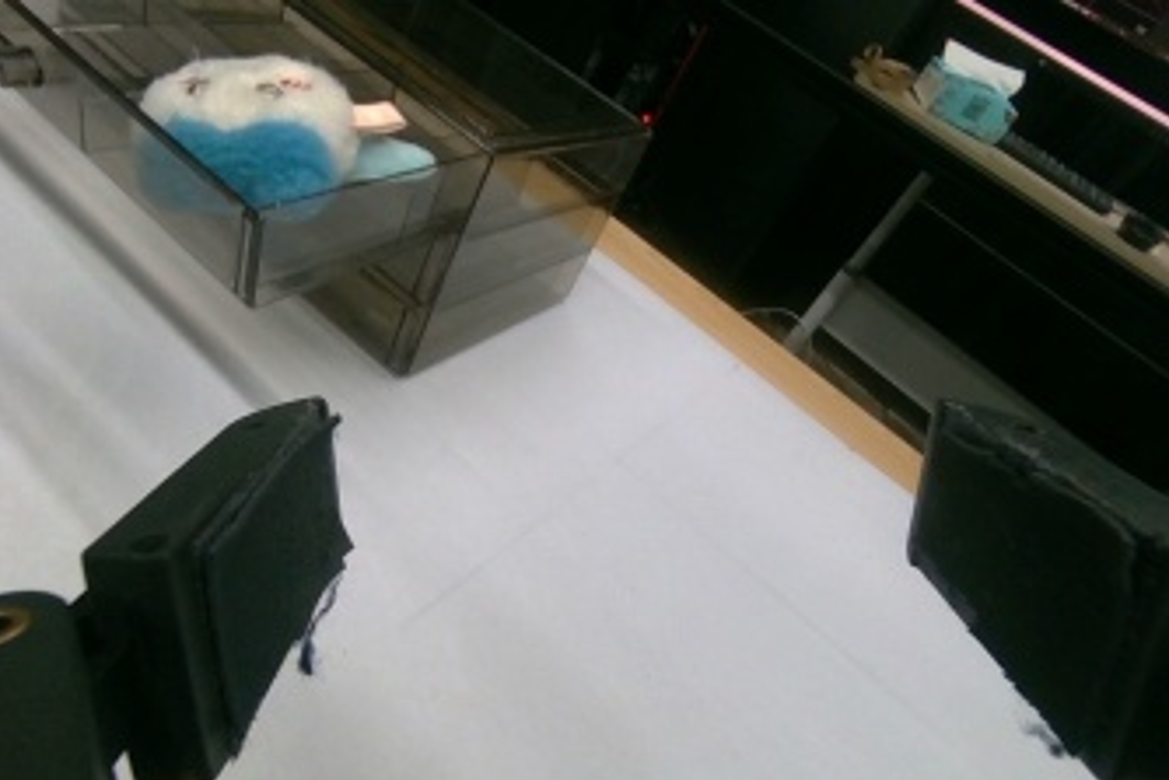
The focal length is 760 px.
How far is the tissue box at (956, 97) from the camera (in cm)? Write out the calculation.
True span ≈ 15.4 cm
Edges: (919, 77), (1008, 125)
Span in the image = √((1008 − 919)² + (125 − 77)²) = 101 px
Depth = focal length × true span ÷ span in the image = 760 × 15.4 ÷ 101 = 115.9 cm
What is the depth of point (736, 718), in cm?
26.2
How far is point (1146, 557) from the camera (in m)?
0.066
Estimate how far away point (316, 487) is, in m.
0.090
